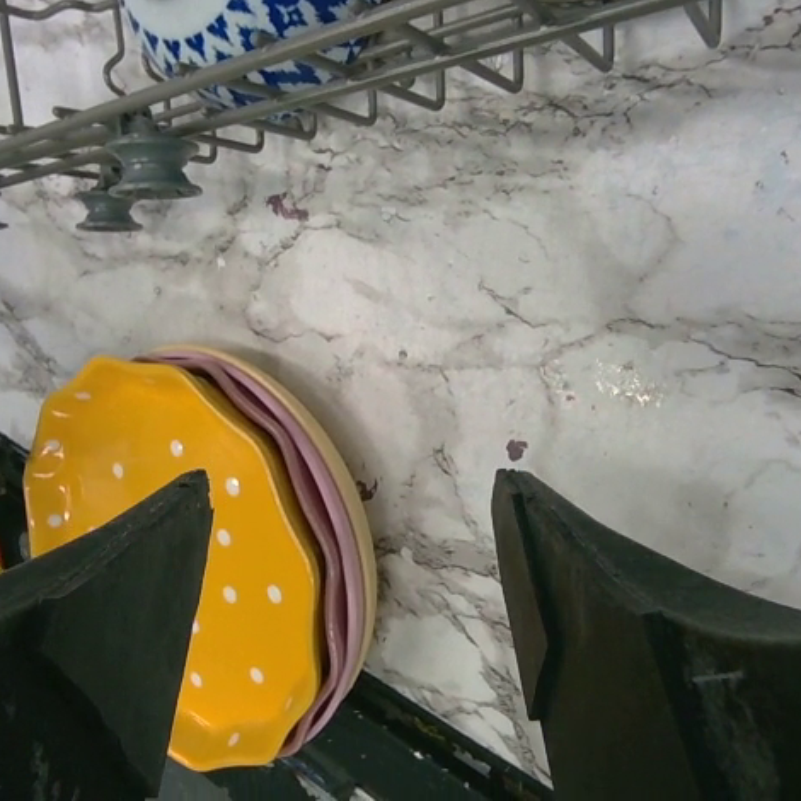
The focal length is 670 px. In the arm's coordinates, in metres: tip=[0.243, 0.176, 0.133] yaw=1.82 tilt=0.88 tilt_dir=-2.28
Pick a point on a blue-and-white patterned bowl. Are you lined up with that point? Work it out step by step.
Blue-and-white patterned bowl: pixel (190, 24)
Where the gripper would land if lowered straight down: (553, 396)
Offset right in the picture ≈ -0.107 m
Offset up in the picture ≈ 0.130 m
Picture right, in the arm's axes = (cos(yaw), sin(yaw)) = (cos(1.82), sin(1.82)) = (-0.247, 0.969)
Picture up, in the arm's axes = (-sin(yaw), cos(yaw)) = (-0.969, -0.247)
Move = offset right × picture right + offset up × picture up = -0.107 × (-0.247, 0.969) + 0.130 × (-0.969, -0.247) = (-0.100, -0.136) m
Goal = tip + move = (0.243, 0.176) + (-0.100, -0.136) = (0.143, 0.040) m
Length of the move = √((-0.100)² + (-0.136)²) = 0.169 m
Lined up (within 0.02 m)? 0.169 ≥ 0.02, so no
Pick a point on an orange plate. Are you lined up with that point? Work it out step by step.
Orange plate: pixel (125, 426)
Where the gripper would land if lowered straight down: (553, 396)
Offset right in the picture ≈ -0.191 m
Offset up in the picture ≈ -0.025 m
Picture right, in the arm's axes = (cos(yaw), sin(yaw)) = (cos(1.82), sin(1.82)) = (-0.247, 0.969)
Picture up, in the arm's axes = (-sin(yaw), cos(yaw)) = (-0.969, -0.247)
Move = offset right × picture right + offset up × picture up = -0.191 × (-0.247, 0.969) + (-0.025) × (-0.969, -0.247) = (0.071, -0.179) m
Goal = tip + move = (0.243, 0.176) + (0.071, -0.179) = (0.314, -0.003) m
Length of the move = √(0.071² + (-0.179)²) = 0.193 m
Lined up (within 0.02 m)? 0.193 ≥ 0.02, so no
